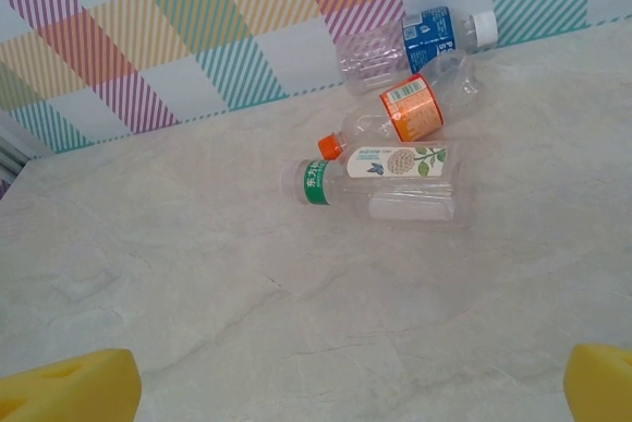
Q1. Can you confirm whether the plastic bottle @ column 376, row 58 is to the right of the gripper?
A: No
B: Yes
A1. B: Yes

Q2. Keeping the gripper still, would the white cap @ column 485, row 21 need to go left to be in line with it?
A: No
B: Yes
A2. B: Yes

